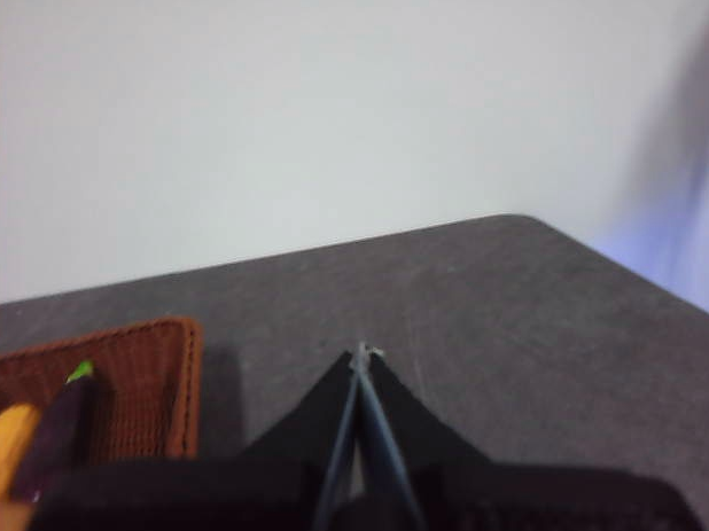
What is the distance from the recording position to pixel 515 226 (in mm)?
774

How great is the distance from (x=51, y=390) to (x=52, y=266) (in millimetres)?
314

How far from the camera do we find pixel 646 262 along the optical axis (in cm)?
89.4

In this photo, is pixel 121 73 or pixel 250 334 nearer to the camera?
pixel 250 334

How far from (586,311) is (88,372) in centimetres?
47.4

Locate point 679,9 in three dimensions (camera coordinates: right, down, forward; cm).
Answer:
(45.7, -36.0, 71.5)

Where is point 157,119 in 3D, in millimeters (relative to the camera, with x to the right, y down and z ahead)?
(-247, -183, 657)

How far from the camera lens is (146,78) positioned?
0.635 metres

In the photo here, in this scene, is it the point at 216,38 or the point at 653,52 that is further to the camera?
the point at 653,52

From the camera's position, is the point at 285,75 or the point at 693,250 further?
the point at 693,250

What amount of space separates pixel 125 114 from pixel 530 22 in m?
0.537

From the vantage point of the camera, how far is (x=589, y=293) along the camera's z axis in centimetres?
56.5

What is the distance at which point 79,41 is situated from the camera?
606 mm

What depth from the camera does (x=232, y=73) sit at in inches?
25.58

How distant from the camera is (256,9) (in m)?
0.625

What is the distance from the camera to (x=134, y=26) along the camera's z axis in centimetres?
61.0

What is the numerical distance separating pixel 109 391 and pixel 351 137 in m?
0.434

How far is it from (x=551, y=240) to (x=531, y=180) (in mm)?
123

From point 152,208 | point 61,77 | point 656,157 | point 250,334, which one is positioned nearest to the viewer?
point 250,334

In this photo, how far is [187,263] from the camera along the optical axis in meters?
0.747

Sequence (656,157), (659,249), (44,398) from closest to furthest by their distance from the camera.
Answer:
(44,398)
(656,157)
(659,249)

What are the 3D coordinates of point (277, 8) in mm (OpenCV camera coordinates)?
(-93, -311, 628)

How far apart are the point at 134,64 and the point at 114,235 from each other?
22.7cm
